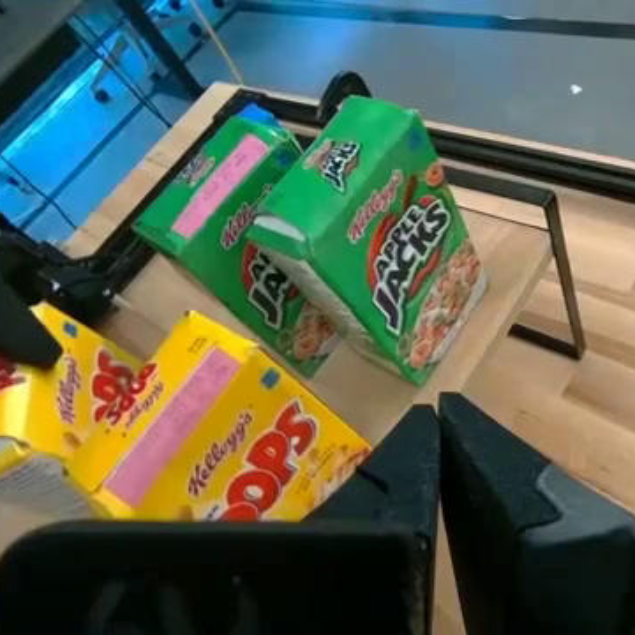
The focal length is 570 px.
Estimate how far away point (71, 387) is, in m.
0.241
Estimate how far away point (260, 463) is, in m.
0.211
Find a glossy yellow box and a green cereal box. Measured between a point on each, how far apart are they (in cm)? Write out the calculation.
Glossy yellow box: at (30, 408), depth ≈ 21.8 cm
Green cereal box: at (360, 228), depth ≈ 22.4 cm
Gap in the image plane ≈ 14.4 cm
Depth gap = 22.4 - 21.8 = 0.6 cm
Distance = √(gap in the image plane² + depth gap²) = √(14.4² + 0.6²) = 14.4 cm
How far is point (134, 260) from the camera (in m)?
0.706
